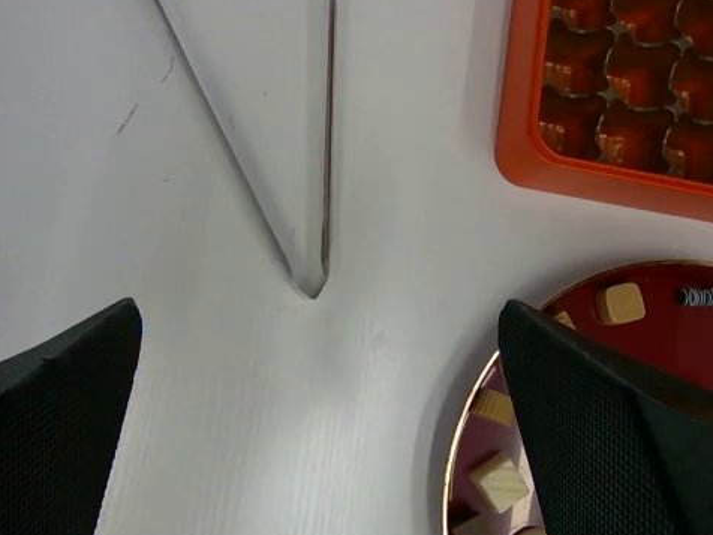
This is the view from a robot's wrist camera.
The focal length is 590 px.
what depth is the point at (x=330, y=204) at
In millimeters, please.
Looks like 372 millimeters.
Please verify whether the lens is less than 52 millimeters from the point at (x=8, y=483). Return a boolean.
False
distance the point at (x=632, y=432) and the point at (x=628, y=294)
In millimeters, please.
~312 millimeters
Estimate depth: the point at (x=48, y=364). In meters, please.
I'd estimate 0.101 meters.
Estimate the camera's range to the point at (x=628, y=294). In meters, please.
About 0.375 meters from the camera.
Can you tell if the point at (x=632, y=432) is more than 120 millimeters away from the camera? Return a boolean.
False
